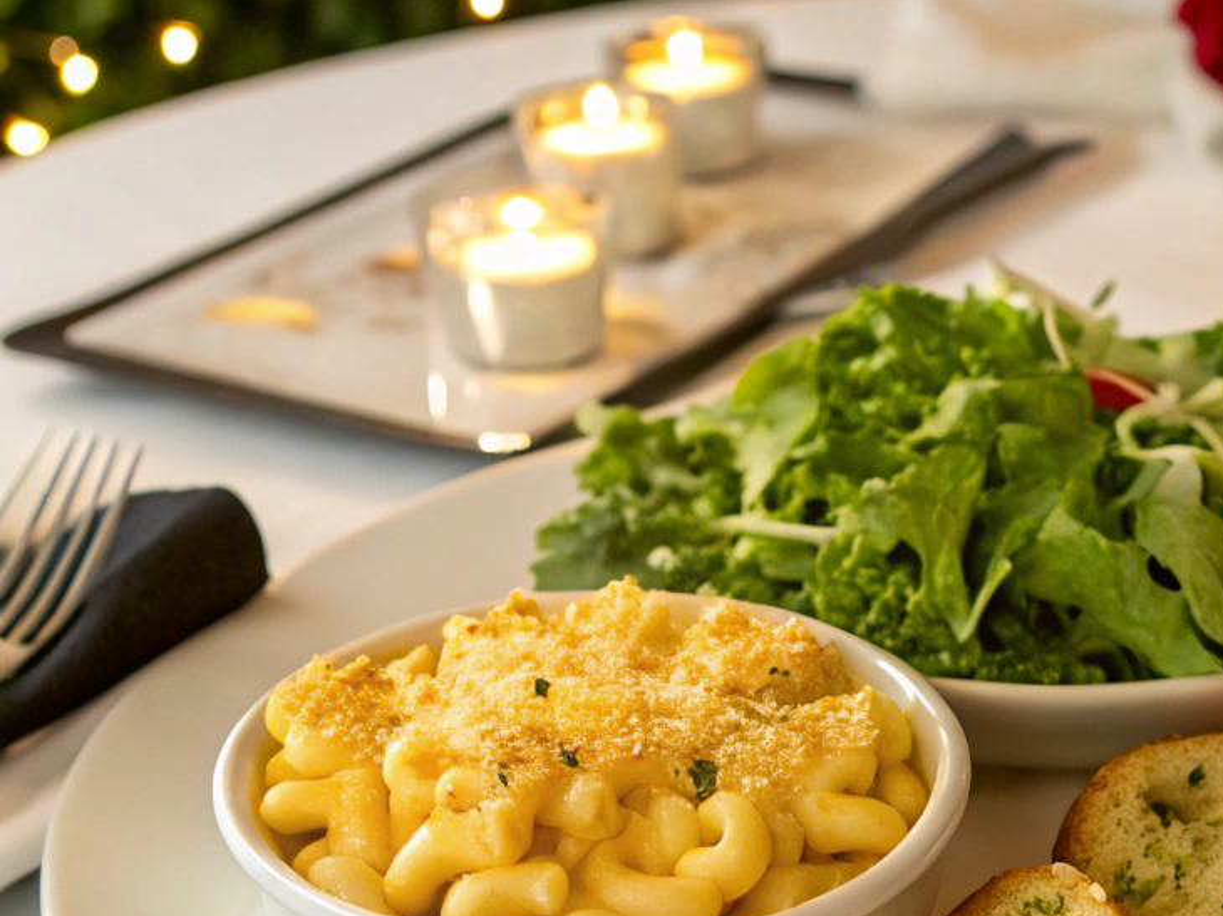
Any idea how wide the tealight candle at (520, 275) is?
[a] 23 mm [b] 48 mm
[b] 48 mm
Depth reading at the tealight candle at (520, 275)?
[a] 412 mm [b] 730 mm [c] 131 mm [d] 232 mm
[b] 730 mm
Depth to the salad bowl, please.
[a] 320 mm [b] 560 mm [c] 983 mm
[b] 560 mm
